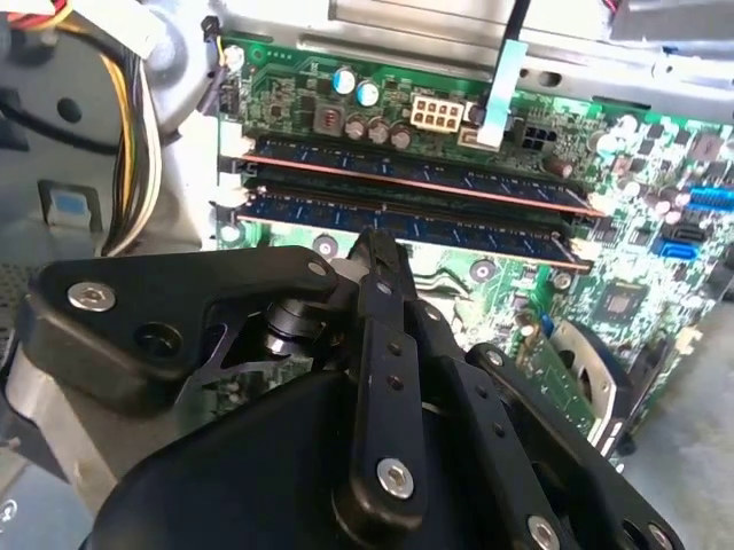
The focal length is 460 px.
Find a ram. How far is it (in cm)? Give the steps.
Pixel: (403, 225)
Edge pixels: (253, 201), (571, 251)
Size in pixels = sqrt((571 - 253)^2 + (251 - 201)^2) = 322 px
Real size: about 13.0 cm
Distance = focal length * real size / size in pixels = 460 * 13.0 / 322 = 18.6 cm
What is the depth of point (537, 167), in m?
0.191
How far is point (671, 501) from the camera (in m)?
0.238
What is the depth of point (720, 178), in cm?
19.2
